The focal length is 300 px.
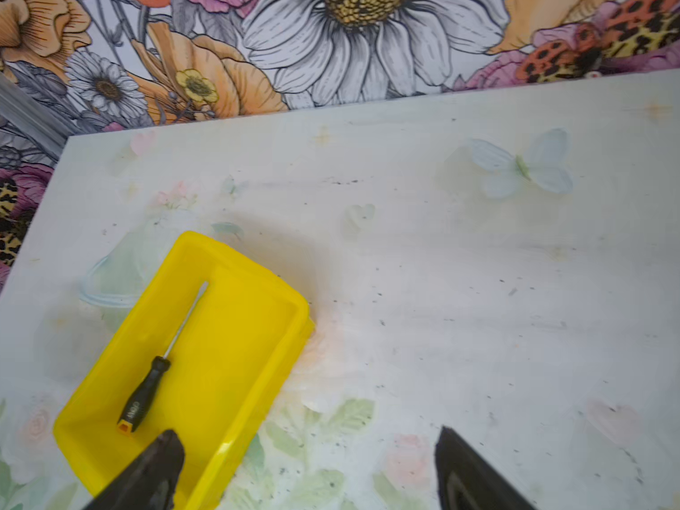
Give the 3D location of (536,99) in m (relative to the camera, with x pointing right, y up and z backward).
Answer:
(0.233, 0.175, -0.399)

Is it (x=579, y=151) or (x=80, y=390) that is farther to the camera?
(x=579, y=151)

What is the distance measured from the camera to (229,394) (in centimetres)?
32.6

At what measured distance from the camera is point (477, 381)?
0.981ft

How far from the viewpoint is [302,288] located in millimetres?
356

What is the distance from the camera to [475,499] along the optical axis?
7.1 cm

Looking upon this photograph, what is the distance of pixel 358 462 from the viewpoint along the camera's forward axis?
28.8 cm

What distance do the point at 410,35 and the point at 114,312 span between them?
1.694 feet

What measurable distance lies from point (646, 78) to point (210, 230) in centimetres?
54.5

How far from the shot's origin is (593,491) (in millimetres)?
261

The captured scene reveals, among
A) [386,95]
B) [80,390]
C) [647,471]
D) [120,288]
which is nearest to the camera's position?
[647,471]

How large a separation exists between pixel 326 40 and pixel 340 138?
0.377 feet

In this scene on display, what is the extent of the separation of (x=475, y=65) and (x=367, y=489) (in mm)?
477

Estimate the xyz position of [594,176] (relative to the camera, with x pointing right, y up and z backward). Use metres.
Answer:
(0.268, 0.077, -0.356)

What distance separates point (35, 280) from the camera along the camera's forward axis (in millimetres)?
432

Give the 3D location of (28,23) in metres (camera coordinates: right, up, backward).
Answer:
(-0.449, 0.313, -0.400)

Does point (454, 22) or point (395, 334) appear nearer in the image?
point (395, 334)

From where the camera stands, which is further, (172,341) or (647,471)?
(172,341)

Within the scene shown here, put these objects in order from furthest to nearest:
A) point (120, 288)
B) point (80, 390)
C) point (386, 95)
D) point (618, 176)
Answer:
point (386, 95)
point (120, 288)
point (618, 176)
point (80, 390)

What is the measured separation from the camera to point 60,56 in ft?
1.443

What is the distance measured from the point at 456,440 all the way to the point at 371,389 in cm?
23.9

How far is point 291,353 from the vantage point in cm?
29.4

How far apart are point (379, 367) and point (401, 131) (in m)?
0.282
